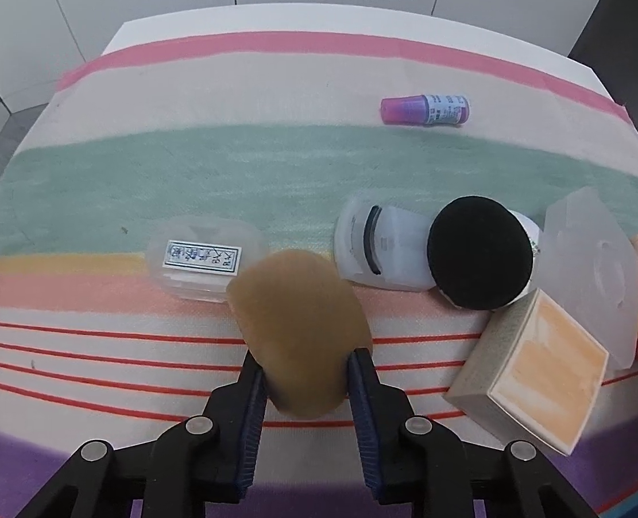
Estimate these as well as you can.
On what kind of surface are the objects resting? The objects are resting on a flat surface covered with a multicolored cloth.
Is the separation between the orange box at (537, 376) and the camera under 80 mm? no
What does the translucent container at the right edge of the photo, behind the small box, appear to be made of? It appears to be made of translucent plastic.
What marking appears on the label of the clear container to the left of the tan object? Dark printed characters
